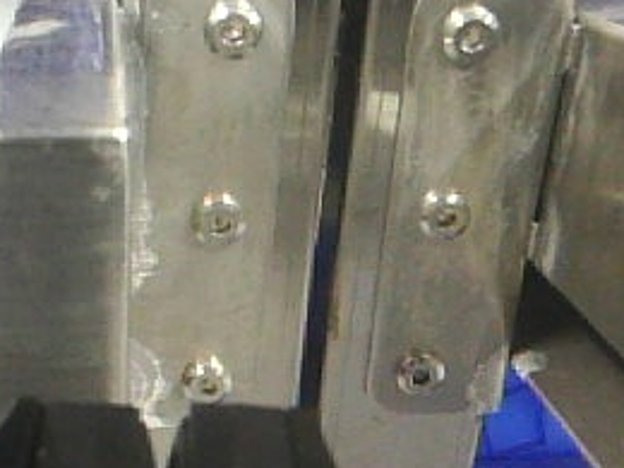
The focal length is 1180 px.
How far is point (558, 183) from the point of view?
1.021 ft

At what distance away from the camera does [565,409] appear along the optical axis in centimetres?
33.6

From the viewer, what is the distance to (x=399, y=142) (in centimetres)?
27.9

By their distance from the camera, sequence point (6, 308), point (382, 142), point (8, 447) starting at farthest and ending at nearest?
point (382, 142), point (6, 308), point (8, 447)

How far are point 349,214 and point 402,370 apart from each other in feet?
0.17

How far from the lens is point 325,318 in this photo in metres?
0.30

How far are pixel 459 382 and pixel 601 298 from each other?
47 millimetres

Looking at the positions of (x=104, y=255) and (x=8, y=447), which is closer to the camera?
(x=8, y=447)

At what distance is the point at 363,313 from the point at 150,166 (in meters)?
0.06

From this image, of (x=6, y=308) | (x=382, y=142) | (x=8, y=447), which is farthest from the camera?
(x=382, y=142)

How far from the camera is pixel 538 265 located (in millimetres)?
345

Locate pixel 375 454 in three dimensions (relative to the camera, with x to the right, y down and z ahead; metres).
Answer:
(0.018, 0.064, 0.349)

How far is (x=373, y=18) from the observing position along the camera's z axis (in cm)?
26.7

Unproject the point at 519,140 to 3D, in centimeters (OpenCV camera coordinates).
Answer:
(4.9, -2.3, 29.8)

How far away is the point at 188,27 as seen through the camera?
0.28 metres

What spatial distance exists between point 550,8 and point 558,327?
0.10m

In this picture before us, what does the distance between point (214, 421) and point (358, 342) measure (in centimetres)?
19.4

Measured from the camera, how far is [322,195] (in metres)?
0.29

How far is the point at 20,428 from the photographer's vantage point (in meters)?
0.11

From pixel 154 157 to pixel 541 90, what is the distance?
0.09 m

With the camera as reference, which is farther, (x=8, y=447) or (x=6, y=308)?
(x=6, y=308)

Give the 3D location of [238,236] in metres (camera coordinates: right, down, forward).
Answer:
(-0.017, 0.001, 0.282)

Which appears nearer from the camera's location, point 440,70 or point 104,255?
point 104,255
